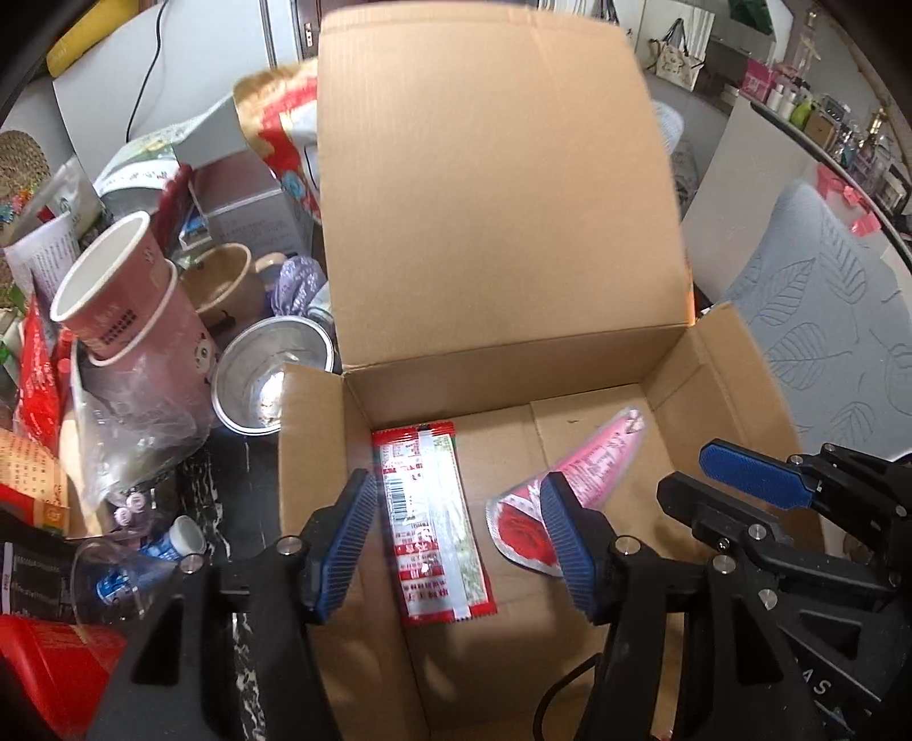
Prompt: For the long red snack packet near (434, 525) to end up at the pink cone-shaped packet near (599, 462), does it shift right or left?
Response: right

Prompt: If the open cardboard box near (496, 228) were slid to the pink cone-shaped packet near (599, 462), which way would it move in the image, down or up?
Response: down

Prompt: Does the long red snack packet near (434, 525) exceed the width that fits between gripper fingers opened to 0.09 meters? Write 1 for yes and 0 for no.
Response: 0

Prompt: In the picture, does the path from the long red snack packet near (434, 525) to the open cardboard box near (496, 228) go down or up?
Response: up

